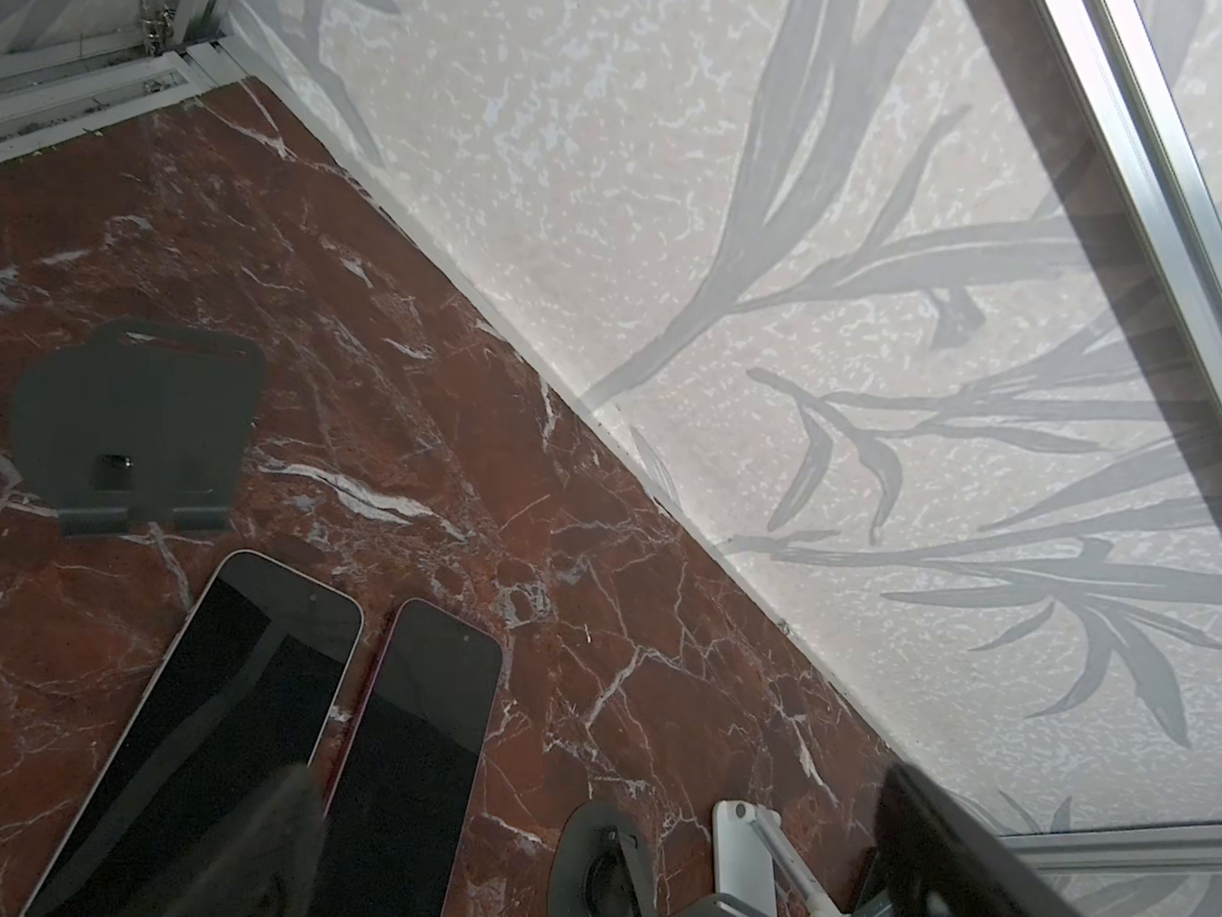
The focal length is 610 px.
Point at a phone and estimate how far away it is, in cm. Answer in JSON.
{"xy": [399, 802], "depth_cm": 29.5}
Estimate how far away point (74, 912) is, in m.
0.208
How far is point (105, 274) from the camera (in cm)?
30.0
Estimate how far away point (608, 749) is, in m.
0.408
